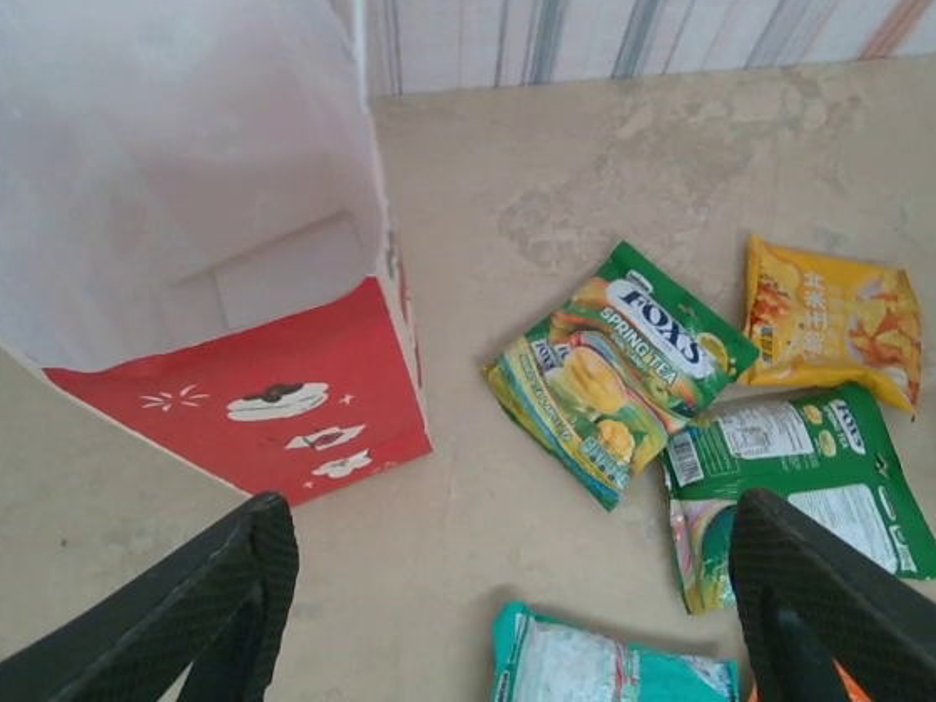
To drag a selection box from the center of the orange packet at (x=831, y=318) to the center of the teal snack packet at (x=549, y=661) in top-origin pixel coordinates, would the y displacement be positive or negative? Positive.
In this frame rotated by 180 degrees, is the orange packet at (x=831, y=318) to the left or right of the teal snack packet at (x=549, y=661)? Left.
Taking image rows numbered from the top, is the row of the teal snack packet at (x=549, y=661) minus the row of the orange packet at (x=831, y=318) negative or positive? Positive.
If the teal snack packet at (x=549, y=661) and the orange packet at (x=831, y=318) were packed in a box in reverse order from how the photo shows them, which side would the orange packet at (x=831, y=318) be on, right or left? Left.
